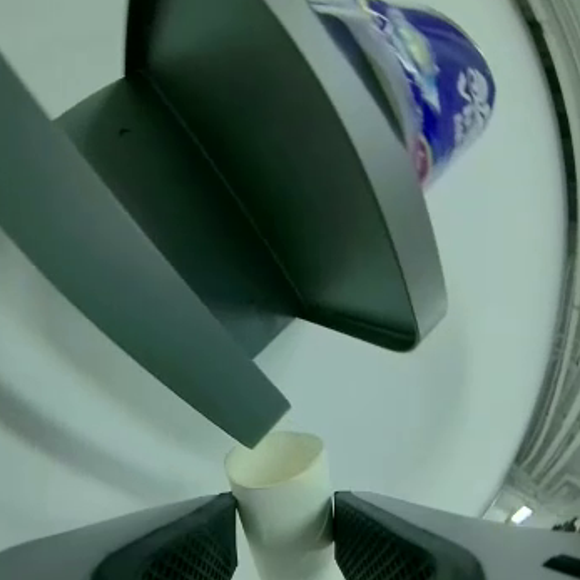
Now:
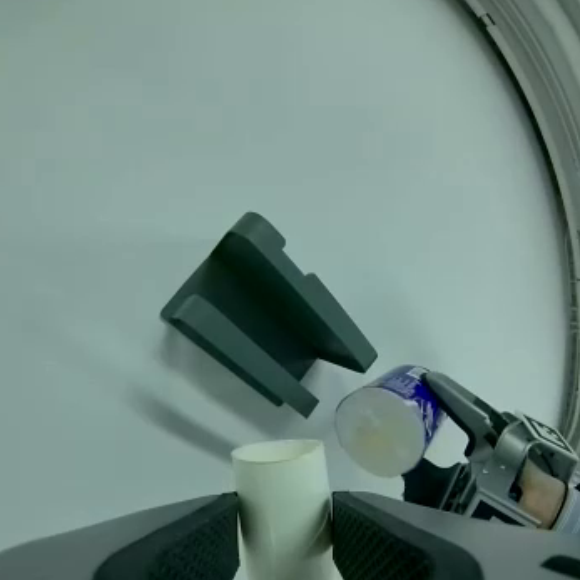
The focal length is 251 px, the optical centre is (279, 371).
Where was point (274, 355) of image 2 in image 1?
[211, 294]
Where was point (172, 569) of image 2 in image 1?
on the gripper
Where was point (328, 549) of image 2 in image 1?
on the gripper
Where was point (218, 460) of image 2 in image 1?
[90, 485]
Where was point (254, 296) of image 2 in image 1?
[185, 164]
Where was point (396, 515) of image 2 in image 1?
on the gripper
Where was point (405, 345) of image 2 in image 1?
hidden
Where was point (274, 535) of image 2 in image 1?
moved
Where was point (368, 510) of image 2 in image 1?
on the gripper
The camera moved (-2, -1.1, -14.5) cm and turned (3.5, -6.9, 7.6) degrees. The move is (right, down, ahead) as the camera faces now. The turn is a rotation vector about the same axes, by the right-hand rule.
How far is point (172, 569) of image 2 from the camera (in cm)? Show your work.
Match in image 1: it moves with the camera, so can't triangulate
Depth ≈ 5.4 cm
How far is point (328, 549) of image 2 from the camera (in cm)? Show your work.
Match in image 1: it moves with the camera, so can't triangulate
Depth ≈ 9.4 cm
